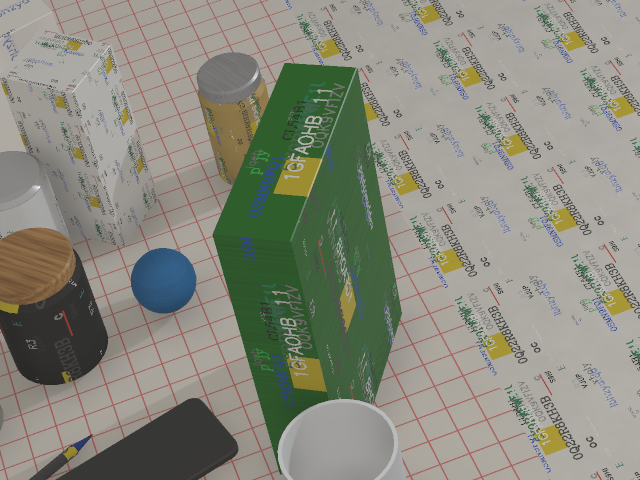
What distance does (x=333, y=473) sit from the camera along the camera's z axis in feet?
4.529

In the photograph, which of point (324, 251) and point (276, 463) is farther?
point (276, 463)

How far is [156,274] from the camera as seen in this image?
1521mm

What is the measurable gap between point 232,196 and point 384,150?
65.11 inches

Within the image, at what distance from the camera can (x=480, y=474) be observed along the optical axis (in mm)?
1391

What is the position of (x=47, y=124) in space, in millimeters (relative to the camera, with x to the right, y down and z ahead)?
(-234, -99, 1539)

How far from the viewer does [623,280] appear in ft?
8.587

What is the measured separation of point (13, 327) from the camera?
1467 millimetres

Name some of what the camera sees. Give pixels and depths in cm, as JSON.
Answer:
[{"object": "jar", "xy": [48, 308], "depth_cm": 145.0}, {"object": "box", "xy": [82, 133], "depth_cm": 152.5}]

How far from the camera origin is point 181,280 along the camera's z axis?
5.006 ft

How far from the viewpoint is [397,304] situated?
150.0 centimetres

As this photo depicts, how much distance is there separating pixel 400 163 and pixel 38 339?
1449mm

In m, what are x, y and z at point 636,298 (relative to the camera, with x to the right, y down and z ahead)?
(0.458, 0.085, 2.590)

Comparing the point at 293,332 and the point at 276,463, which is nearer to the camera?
the point at 293,332

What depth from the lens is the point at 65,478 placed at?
1.440m

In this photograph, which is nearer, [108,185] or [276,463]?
[276,463]

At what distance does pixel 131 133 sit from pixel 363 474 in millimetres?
400

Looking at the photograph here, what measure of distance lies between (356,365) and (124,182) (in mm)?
326
